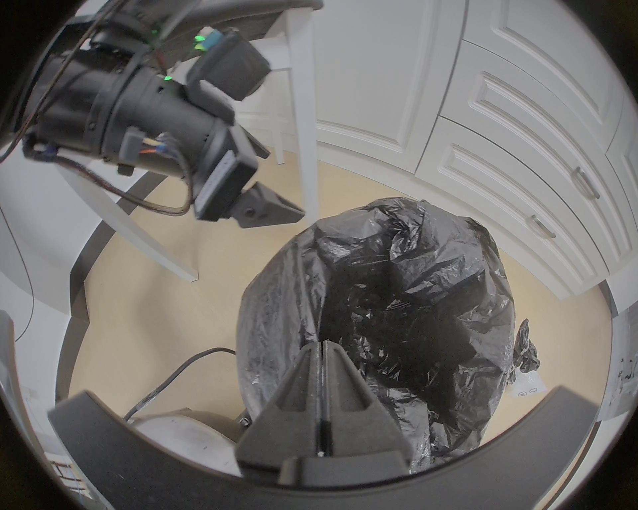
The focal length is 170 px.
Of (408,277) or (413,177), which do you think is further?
(413,177)

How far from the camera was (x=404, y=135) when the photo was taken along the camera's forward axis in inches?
13.92

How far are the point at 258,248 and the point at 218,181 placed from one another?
35.6cm

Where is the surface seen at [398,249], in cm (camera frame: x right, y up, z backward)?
(7.2, 0.5, -14.6)

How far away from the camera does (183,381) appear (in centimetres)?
26.7

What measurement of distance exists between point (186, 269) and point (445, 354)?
1.602 feet

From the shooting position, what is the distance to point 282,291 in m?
0.111

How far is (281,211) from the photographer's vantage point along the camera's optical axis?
123 millimetres

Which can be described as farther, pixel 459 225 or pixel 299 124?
pixel 299 124

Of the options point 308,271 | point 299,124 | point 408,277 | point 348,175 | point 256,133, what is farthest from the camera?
point 256,133

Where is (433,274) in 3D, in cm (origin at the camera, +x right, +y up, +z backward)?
(10.3, -1.7, -13.7)

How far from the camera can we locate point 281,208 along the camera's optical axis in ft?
0.395

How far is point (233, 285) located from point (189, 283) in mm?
134

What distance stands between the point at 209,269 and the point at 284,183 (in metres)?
0.353

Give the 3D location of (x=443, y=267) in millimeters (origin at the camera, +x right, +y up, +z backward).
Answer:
(110, -10, -132)

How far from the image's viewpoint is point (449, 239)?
0.444ft

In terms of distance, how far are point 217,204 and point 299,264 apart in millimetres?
67

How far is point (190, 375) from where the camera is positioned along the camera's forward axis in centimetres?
27.5

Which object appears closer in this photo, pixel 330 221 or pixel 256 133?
pixel 330 221

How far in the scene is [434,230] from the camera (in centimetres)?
13.8

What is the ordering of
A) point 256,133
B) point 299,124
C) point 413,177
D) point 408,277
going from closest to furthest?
point 408,277, point 299,124, point 413,177, point 256,133

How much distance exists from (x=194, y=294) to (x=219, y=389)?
0.759 ft

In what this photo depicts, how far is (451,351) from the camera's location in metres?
0.123
